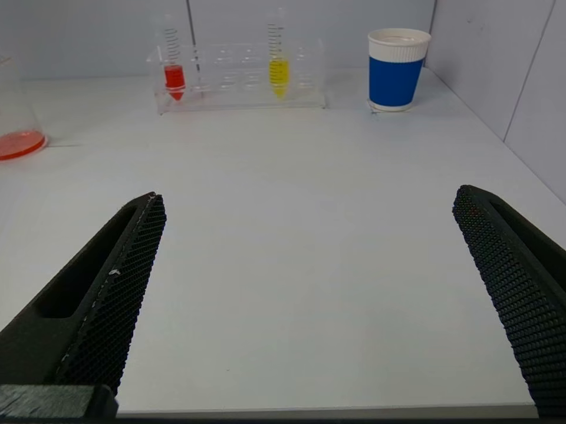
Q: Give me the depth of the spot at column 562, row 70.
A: About 353 mm
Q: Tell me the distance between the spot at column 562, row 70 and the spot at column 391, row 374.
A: About 323 mm
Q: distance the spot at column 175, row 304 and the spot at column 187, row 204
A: About 122 mm
